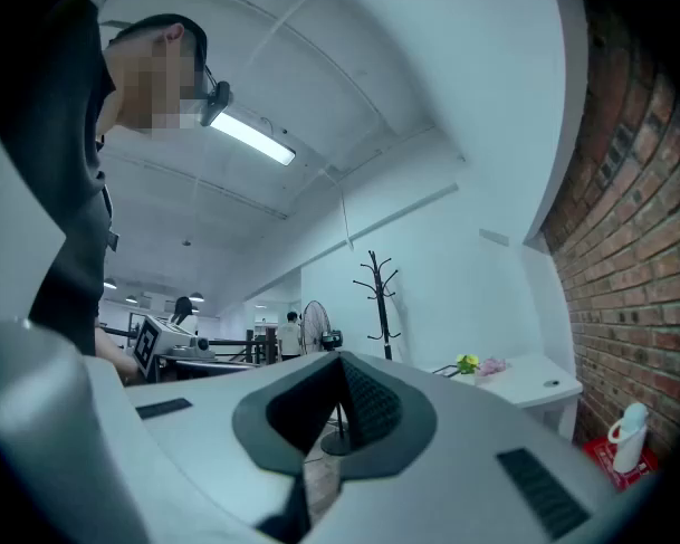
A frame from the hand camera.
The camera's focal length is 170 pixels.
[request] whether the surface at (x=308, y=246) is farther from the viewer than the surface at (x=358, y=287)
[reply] yep
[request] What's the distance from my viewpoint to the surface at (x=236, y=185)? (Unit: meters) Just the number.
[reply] 2.37
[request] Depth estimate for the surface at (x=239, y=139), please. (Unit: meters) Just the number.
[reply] 1.24
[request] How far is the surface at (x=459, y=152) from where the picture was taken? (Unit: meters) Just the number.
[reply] 1.15
